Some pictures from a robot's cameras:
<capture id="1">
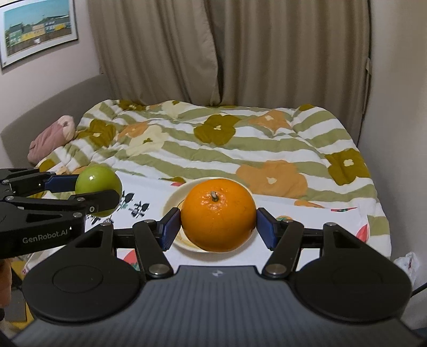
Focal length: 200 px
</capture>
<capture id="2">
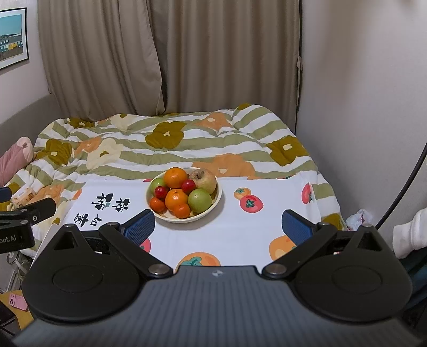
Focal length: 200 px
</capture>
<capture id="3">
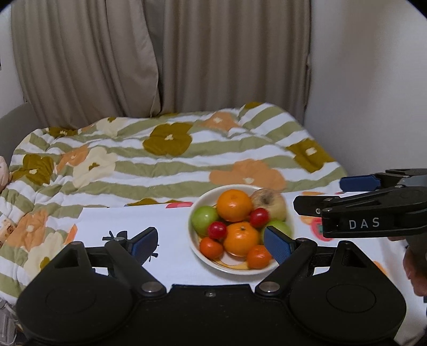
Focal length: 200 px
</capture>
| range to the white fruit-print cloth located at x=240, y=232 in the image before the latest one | 0.42 m |
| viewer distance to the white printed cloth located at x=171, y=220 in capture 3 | 0.39 m |
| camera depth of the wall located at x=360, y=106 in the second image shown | 0.73 m |
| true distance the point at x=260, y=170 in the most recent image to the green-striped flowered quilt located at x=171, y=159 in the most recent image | 0.39 m |
